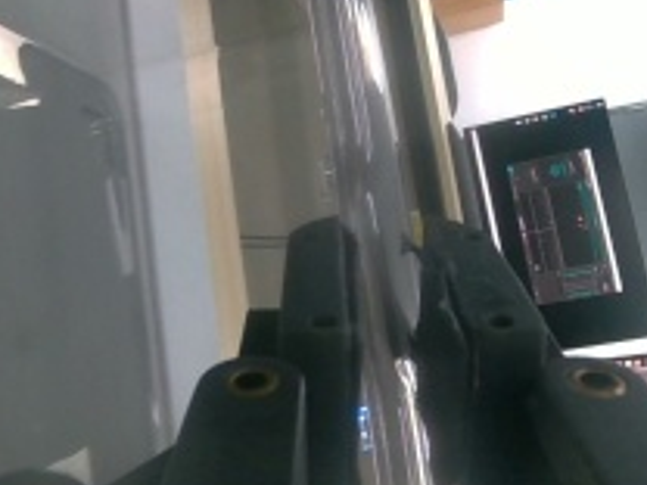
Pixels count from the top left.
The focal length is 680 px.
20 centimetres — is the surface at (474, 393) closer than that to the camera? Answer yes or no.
Yes.

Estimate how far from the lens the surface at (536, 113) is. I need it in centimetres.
Roughly 172.1 centimetres.

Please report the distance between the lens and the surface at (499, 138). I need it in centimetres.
Roughly 174.5 centimetres.

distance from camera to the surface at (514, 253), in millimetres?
Roughly 1700 millimetres.

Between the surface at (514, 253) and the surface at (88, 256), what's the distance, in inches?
Roughly 60.8 inches.

